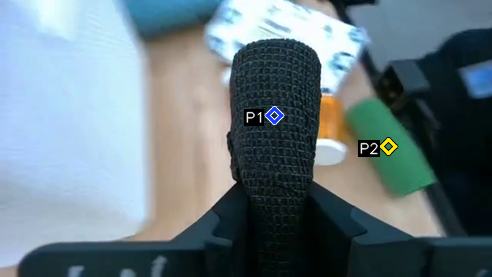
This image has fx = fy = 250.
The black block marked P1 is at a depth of 8.9 cm.
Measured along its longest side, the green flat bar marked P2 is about 11.2 cm.
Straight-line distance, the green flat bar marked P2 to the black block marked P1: 22.5 cm.
